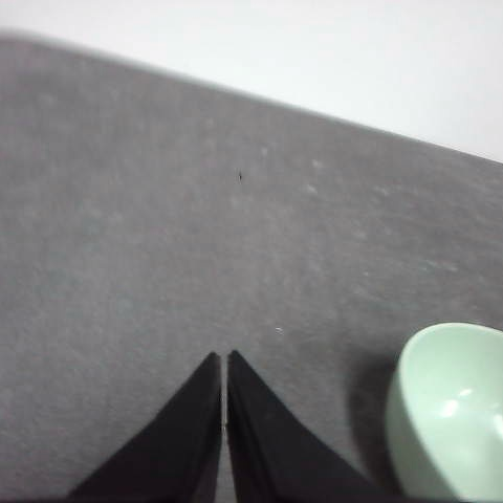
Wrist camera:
What forward distance along the gripper's pointing direction separates the fingertips from the green bowl at (473, 415) (cm)? A rough figure will do. Answer: 13cm
L/R offset to the green bowl at (473, 415) from the tips (cm)? A rough figure will do. Answer: Right: 15cm
Up or down, in the image from the gripper's camera, to point the fingers at the green bowl at (473, 415)? Answer: Down
